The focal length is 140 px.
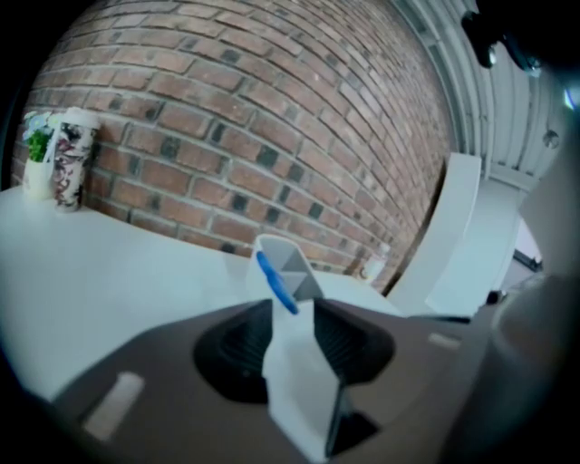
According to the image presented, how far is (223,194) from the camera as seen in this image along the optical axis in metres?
0.259

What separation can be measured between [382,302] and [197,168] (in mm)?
659

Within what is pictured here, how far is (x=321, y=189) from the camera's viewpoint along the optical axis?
1.138 feet

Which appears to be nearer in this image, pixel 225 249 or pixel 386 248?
pixel 225 249

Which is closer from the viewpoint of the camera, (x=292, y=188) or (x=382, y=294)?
(x=292, y=188)

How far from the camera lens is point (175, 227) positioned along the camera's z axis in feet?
0.789

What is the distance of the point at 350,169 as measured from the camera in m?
0.359

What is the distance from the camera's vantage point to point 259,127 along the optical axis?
23.4 centimetres

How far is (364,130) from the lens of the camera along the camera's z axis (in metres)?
0.324

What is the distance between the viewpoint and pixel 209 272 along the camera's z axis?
21.1 cm

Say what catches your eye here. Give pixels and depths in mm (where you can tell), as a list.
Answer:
- blue handle [275, 281]
- box [288, 260]: 262 mm

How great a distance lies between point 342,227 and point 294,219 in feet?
0.587

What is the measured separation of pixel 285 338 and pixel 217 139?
0.358m

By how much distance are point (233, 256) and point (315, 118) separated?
1.218ft

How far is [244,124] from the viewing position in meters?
0.221

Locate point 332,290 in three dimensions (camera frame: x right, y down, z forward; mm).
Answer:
(116, 164, 357)

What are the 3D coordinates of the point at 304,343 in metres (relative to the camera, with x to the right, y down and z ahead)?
(0.020, 0.165, 0.169)

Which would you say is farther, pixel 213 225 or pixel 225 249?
pixel 225 249
